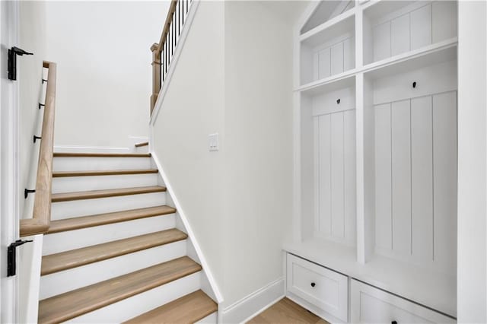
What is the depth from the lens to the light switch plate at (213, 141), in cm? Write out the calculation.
Edge pixels: (213, 133), (213, 151)
Physical span across the view ≈ 12.4 cm
Apparent span = 151 - 133 = 18 px
Focal length ≈ 230 px
Depth = focal length · physical span / apparent span = 230 · 12.4 / 18 = 158.4 cm
